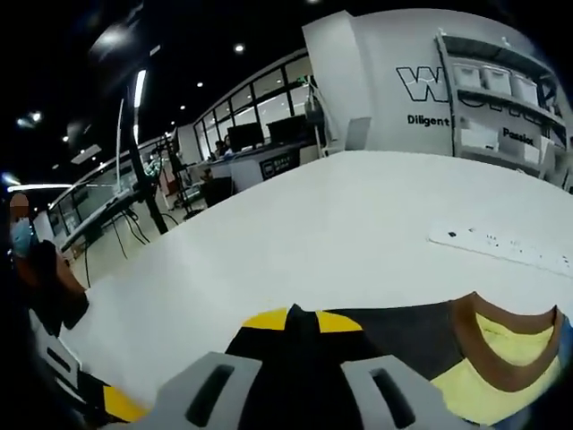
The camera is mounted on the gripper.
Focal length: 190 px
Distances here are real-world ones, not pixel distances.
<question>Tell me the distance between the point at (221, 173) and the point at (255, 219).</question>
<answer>roughly 7.4 feet</answer>
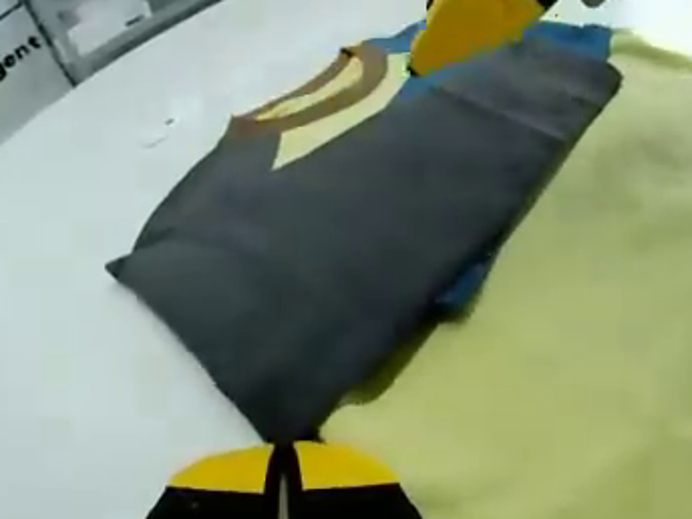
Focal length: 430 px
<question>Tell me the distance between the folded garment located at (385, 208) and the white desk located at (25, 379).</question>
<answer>roughly 0.7 feet</answer>
